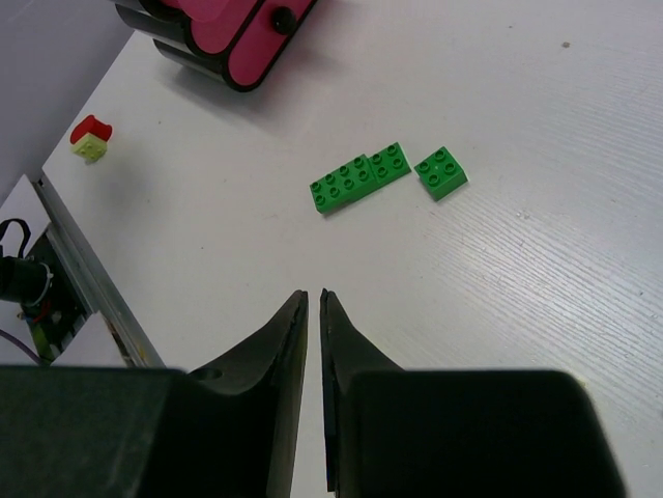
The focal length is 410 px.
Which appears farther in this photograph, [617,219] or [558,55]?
[558,55]

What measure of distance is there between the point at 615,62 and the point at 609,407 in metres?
0.263

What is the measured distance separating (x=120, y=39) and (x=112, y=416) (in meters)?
0.931

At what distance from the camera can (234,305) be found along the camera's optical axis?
43.4 cm

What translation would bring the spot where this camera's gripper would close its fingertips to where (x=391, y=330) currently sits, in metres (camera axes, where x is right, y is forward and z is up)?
(0.056, 0.194, -0.047)

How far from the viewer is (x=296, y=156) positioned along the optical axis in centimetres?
45.4

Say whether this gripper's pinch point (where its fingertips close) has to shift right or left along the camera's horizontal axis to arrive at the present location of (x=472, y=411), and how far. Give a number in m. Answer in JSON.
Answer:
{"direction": "right", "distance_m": 0.017}

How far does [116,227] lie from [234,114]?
240mm

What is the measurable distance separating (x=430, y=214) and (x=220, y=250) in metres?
0.244

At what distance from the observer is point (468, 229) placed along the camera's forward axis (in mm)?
337

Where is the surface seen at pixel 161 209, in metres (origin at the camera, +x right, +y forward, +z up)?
(-0.230, 0.544, 0.062)

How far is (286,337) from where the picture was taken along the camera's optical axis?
3.90 inches

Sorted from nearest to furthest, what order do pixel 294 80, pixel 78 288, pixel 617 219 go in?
pixel 617 219 → pixel 294 80 → pixel 78 288

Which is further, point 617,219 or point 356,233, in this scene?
point 356,233

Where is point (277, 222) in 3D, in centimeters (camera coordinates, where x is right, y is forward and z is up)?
(-5.9, 43.9, 3.5)

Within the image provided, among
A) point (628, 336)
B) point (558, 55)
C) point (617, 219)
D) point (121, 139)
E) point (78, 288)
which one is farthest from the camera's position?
point (121, 139)

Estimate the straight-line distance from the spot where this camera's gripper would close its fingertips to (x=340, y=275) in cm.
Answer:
23.4

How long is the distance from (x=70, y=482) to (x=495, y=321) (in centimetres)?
31.4

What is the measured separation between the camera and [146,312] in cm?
49.7

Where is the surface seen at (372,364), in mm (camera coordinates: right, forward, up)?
(8, 83, -22)

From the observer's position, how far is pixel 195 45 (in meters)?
0.442

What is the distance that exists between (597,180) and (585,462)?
13.15 inches

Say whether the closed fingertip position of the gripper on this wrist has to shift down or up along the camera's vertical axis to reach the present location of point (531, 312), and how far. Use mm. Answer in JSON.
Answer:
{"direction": "down", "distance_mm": 26}

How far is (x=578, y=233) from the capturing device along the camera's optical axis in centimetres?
29.7

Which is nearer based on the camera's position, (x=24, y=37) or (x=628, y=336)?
(x=628, y=336)

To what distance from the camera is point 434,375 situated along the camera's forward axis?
0.113 ft

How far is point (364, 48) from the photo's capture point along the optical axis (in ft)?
1.488
